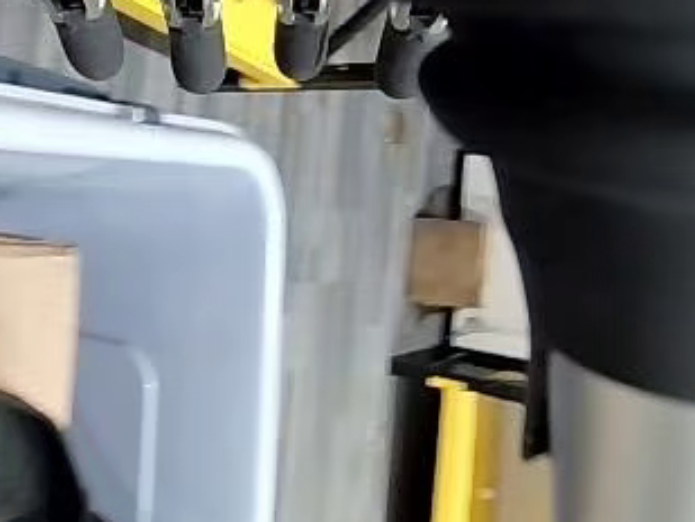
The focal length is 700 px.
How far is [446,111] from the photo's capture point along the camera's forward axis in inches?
2.67

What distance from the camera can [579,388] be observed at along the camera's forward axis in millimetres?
71

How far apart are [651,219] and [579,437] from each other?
2.6 cm

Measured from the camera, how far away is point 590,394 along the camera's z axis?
7.1cm

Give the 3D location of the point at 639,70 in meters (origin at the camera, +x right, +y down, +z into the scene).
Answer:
(0.020, -0.014, 0.054)

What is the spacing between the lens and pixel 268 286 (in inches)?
15.35

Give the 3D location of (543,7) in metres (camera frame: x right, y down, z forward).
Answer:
(0.014, -0.019, 0.055)

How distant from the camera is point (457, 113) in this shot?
0.217ft

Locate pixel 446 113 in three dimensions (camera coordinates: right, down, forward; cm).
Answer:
(0.9, -1.4, 6.8)

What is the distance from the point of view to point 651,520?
2.81 inches

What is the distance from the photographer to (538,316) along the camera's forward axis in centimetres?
7.2

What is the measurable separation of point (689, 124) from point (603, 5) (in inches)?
0.40

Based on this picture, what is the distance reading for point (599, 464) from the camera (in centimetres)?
7.3

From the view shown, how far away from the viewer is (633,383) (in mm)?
67

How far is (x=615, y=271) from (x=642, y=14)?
21mm
